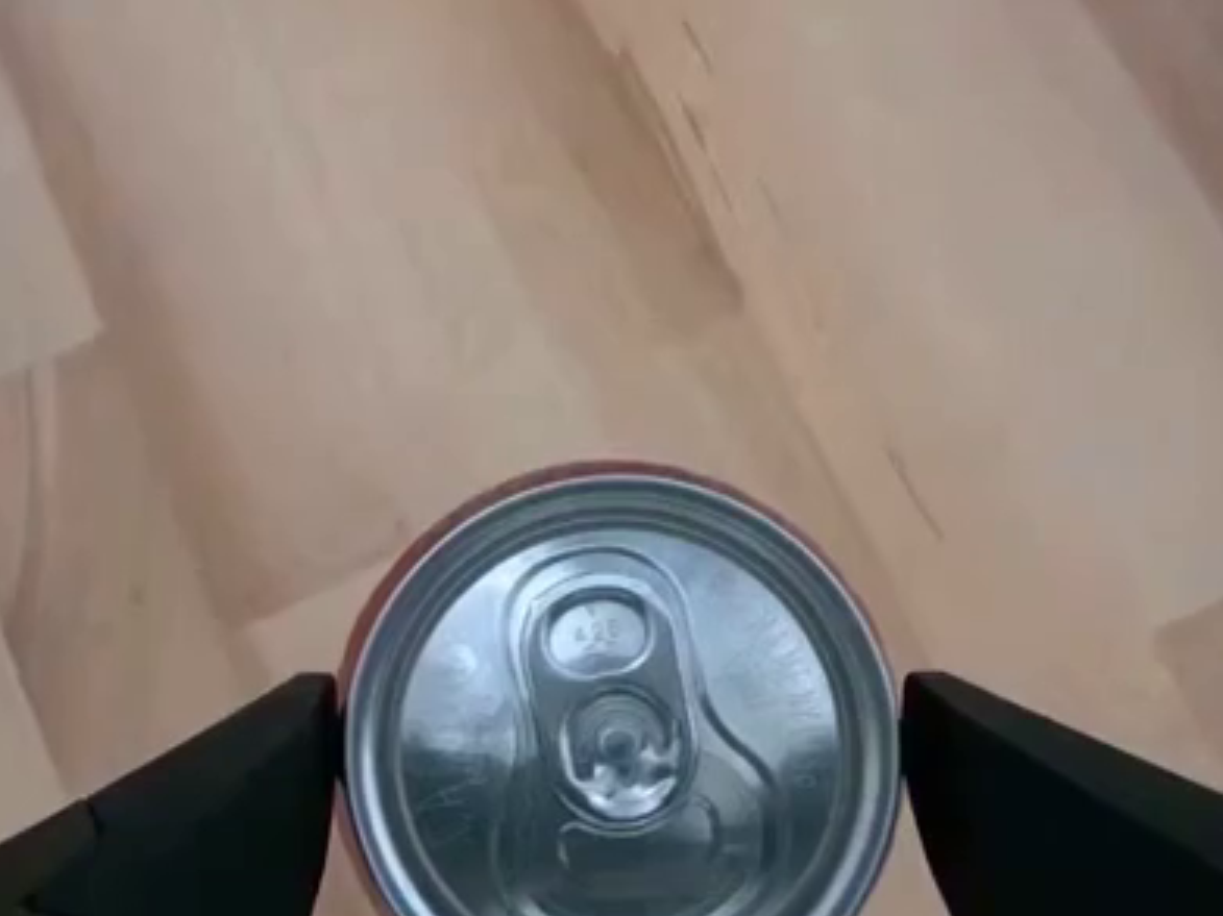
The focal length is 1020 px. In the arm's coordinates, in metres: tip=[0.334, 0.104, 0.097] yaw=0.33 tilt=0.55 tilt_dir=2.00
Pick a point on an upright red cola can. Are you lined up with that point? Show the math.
Upright red cola can: at (624, 751)
Where the gripper would land: (635, 707)
Gap right in the picture: about -0.002 m
Gap up in the picture: about -0.005 m
Picture right, in the arm's axes = (cos(yaw), sin(yaw)) = (cos(0.33), sin(0.33)) = (0.946, 0.324)
Picture up, in the arm's axes = (-sin(yaw), cos(yaw)) = (-0.324, 0.946)
Move = gap right * picture right + gap up * picture up = -0.002 * (0.946, 0.324) + (-0.005) * (-0.324, 0.946) = (0.000, -0.005) m
Target = tip + move = (0.334, 0.104) + (0.000, -0.005) = (0.334, 0.099) m
Distance to move = sqrt(0.000^2 + (-0.005)^2) = 0.005 m
Lined up (within 0.02 m)? 0.005 < 0.02, so yes
